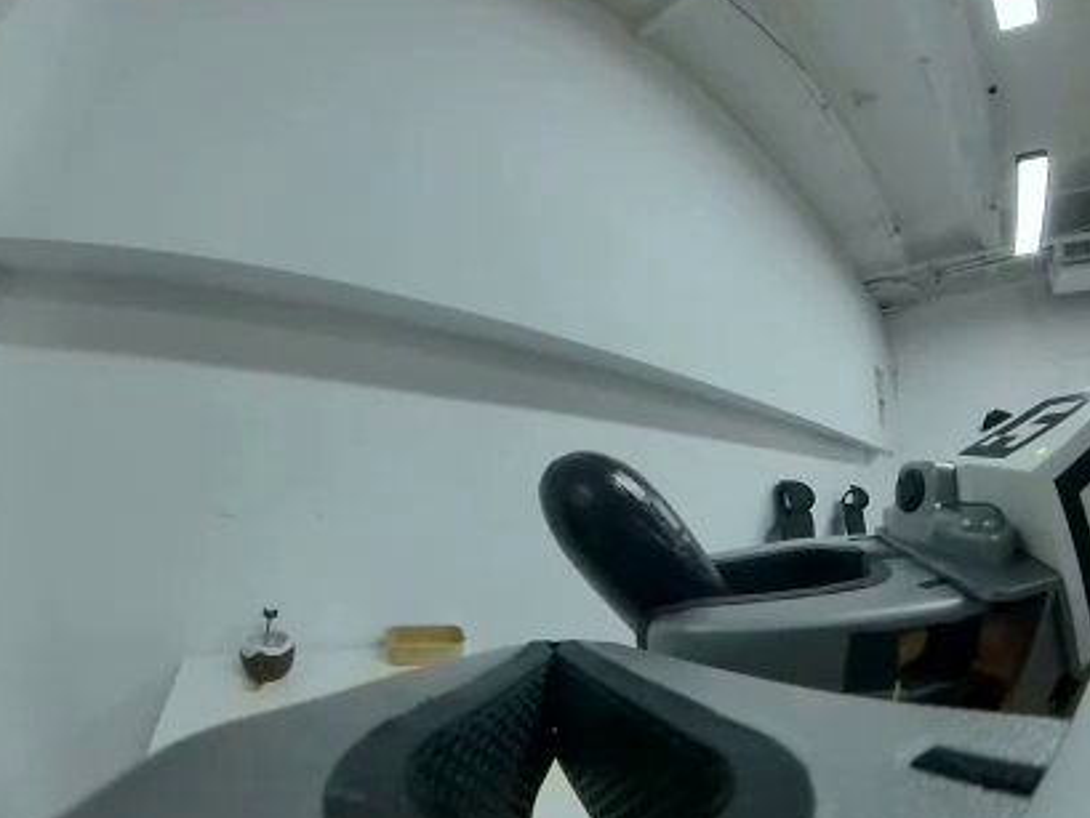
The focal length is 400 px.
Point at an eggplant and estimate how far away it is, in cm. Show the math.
Position in the image: (616, 528)
Edges: (581, 571), (671, 504)
Size in pixels = √((671 − 581)² + (571 − 504)²) = 112 px
Real size ≈ 3.9 cm
Distance from the camera = focal length × real size / size in pixels = 400 × 3.9 / 112 = 13.9 cm
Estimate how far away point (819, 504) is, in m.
2.372
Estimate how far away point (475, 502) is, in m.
1.021
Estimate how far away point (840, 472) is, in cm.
267.6
